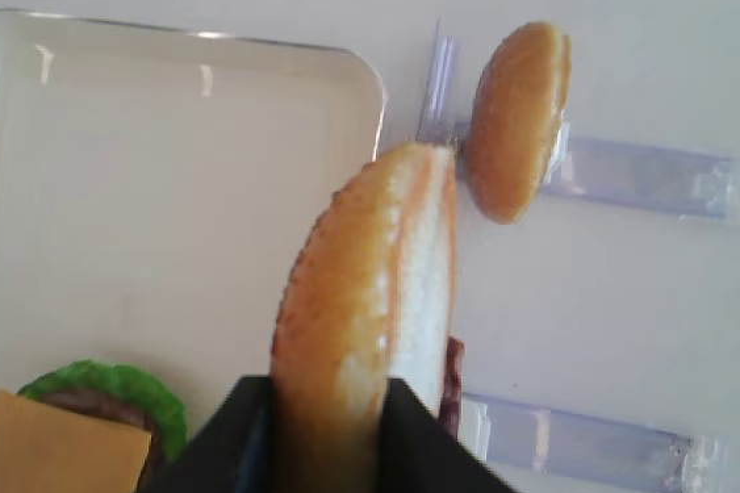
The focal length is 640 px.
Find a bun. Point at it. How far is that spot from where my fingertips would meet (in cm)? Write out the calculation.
Where the fingertips would meet: at (320, 420), depth ≈ 12.2 cm
Bun: at (522, 91), depth ≈ 26.3 cm
Ahead = object depth − fingertip depth = 26.3 − 12.2 = 14.1 cm
Right of the fingertips ≈ 8.2 cm
Down from the fingertips ≈ -10.6 cm
Distance = √(ahead² + right² + down²) = √(14.1² + 8.2² + (-10.6)²) = 19.5 cm
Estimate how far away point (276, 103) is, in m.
0.372
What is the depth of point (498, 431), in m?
0.348
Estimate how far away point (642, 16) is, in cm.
34.8
